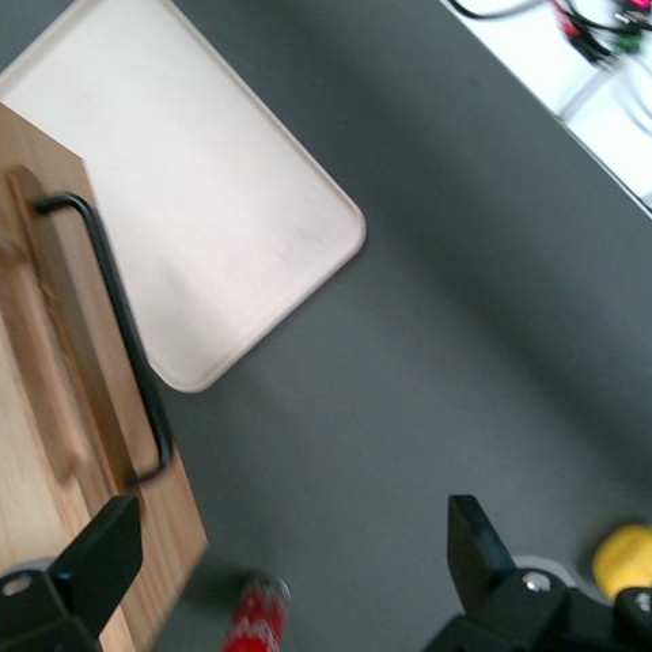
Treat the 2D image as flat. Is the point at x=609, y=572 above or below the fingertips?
In the 2D image, the point at x=609, y=572 is below the fingertips.
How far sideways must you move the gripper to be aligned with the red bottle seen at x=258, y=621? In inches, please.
I'd say 2.0in left.
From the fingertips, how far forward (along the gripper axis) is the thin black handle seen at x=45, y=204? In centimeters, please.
About 12.1cm.
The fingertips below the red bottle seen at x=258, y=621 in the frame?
No.
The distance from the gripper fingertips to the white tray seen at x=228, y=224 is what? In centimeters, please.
It's 43.5cm.
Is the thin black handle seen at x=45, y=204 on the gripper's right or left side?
The thin black handle seen at x=45, y=204? left.
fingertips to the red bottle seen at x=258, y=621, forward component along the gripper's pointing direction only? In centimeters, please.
Around 29.8cm to go.
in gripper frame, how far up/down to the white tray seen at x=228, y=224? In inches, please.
Move 4.3in up.
